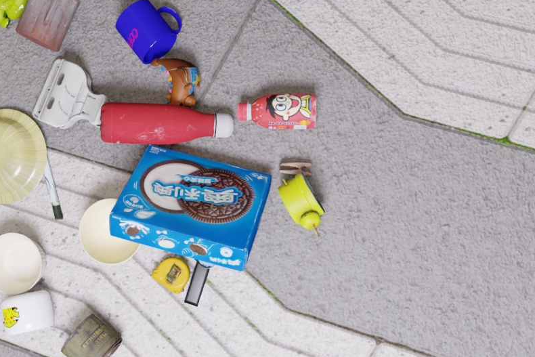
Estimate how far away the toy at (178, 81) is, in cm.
114.3
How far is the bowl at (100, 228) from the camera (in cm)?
114.2
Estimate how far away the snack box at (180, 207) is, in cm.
107.0
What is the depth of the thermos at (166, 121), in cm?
112.2
